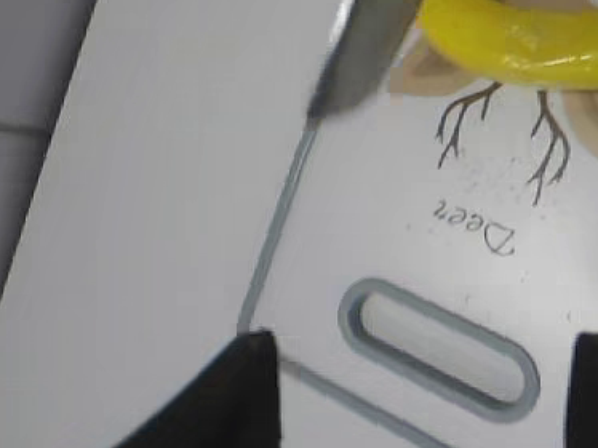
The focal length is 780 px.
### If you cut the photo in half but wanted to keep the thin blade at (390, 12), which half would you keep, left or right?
right

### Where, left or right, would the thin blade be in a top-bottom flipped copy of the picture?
right

